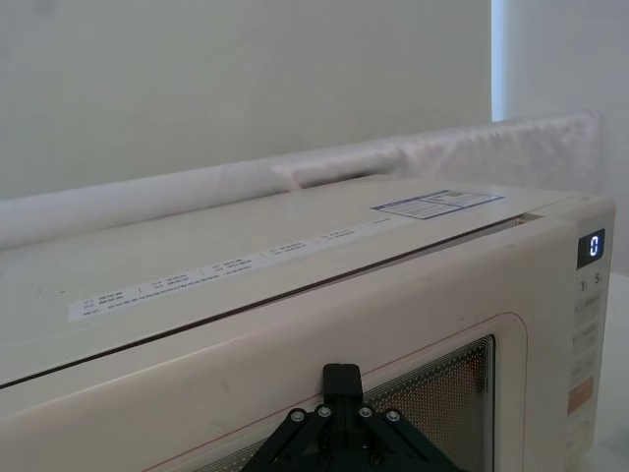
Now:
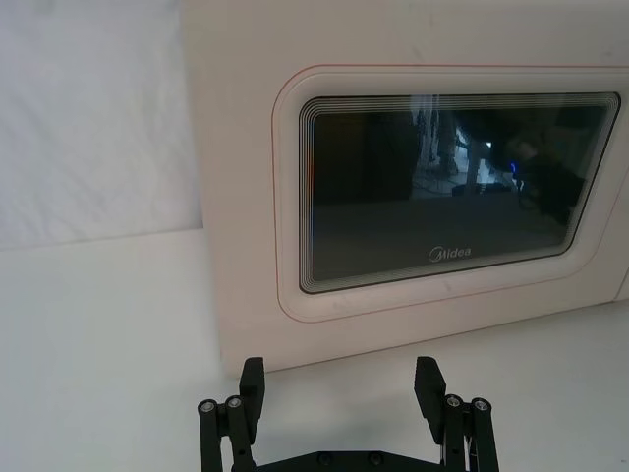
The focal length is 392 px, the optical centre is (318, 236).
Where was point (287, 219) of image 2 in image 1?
out of view
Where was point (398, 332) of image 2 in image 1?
out of view
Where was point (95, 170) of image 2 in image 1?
out of view
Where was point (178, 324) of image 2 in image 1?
out of view
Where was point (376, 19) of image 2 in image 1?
[148, 414]
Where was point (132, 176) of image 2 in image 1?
out of view
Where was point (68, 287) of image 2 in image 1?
out of view
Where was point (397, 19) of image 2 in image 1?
[178, 401]
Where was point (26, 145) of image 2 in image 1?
out of view
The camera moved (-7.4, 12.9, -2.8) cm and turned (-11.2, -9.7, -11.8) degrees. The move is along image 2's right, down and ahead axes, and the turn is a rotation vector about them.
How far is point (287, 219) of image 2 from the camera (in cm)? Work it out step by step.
In image 1: out of view, so can't triangulate
Depth by eye ≈ 22.6 cm
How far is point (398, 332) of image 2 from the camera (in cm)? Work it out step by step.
In image 1: out of view, so can't triangulate
Depth by eye ≈ 29.7 cm
